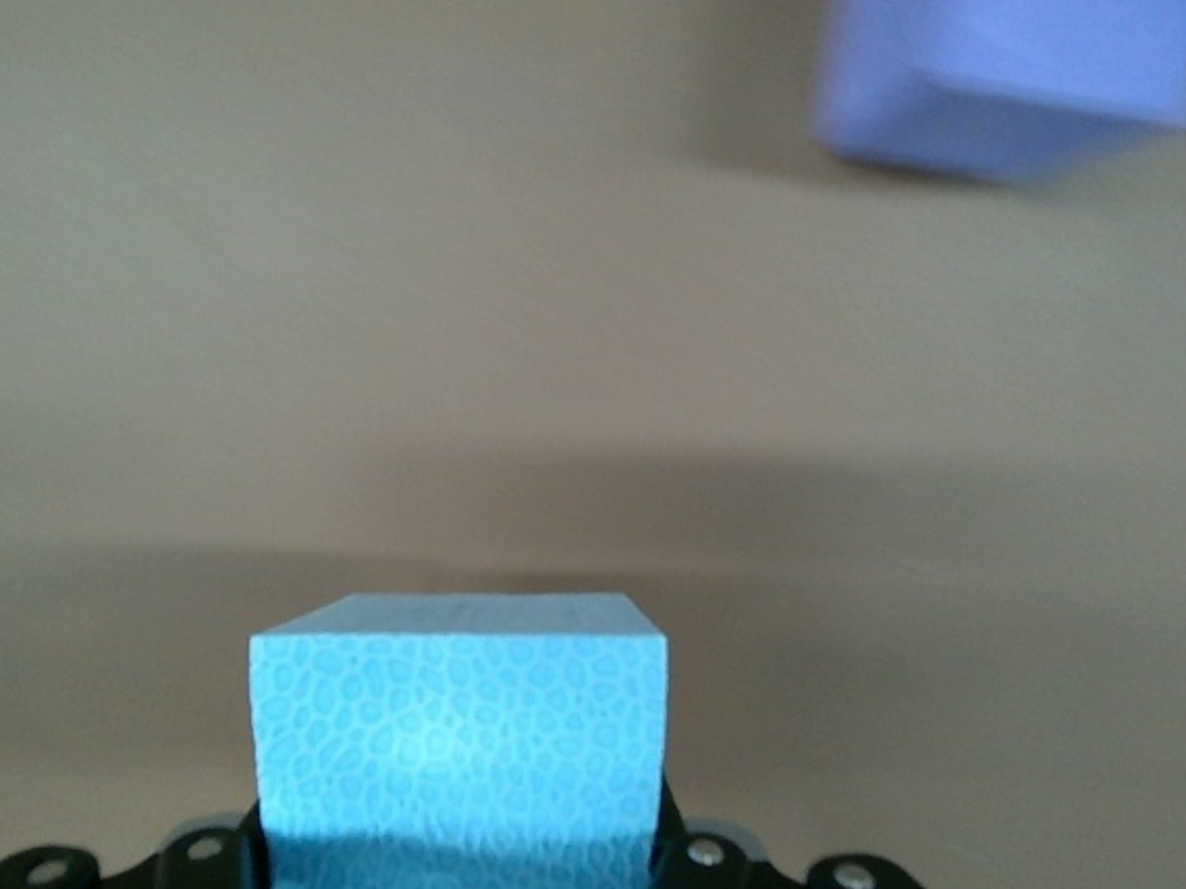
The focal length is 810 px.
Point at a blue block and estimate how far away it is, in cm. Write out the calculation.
Location: (460, 748)
Edges: (258, 786), (659, 786)
Apparent span = 659 − 258 = 401 px
Real span ≈ 6.0 cm
Depth = focal length × real span / apparent span = 810 × 6.0 / 401 = 12.1 cm
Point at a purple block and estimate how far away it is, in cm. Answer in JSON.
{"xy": [985, 79], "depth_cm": 17.3}
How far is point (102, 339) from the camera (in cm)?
23.0
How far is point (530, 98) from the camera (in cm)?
22.5
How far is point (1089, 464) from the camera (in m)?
0.250
